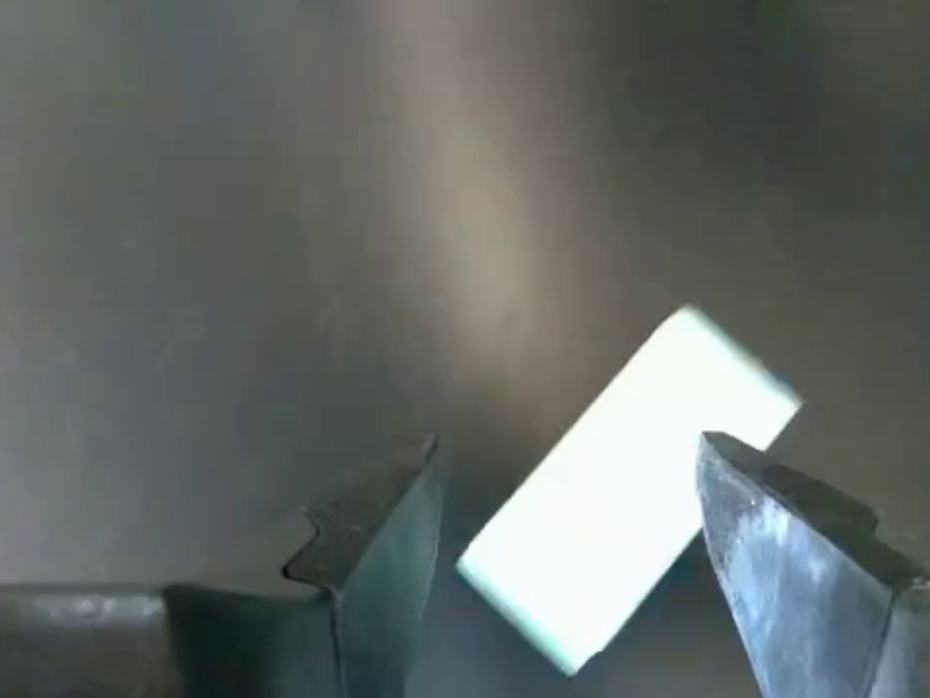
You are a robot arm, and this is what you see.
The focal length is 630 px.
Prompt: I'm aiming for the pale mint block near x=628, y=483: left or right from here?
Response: Right.

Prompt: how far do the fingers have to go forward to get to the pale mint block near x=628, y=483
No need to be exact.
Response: Around 1 cm.

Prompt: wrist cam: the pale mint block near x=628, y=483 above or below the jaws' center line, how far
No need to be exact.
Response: 1 cm down.

